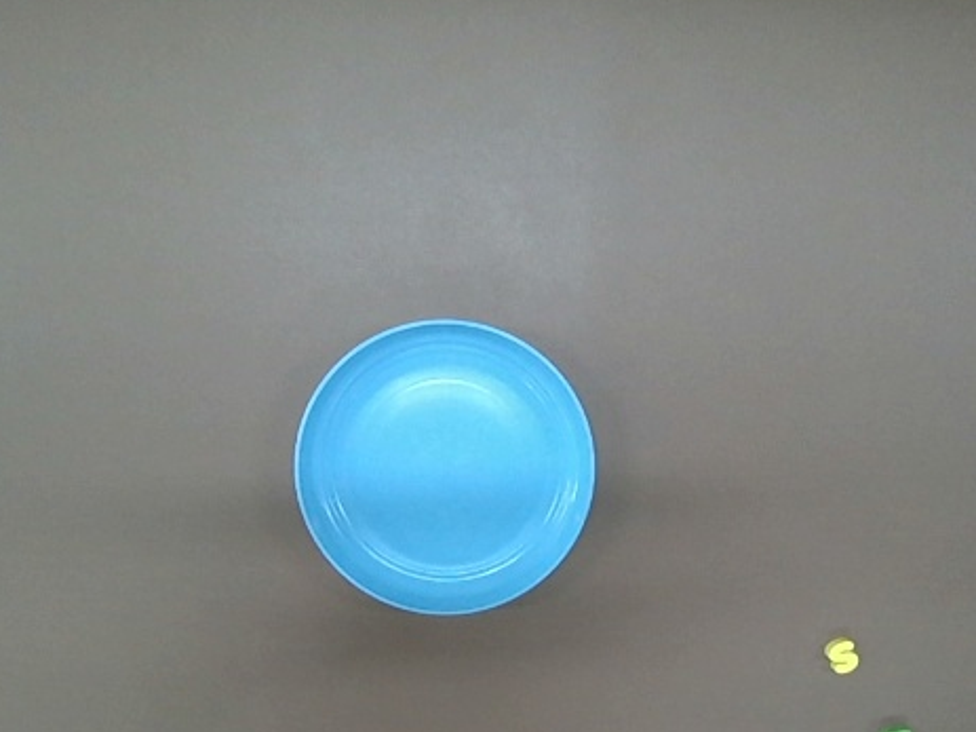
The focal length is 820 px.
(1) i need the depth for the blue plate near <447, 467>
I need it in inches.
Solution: 22.1 inches
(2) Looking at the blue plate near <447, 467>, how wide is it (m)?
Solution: 0.199 metres
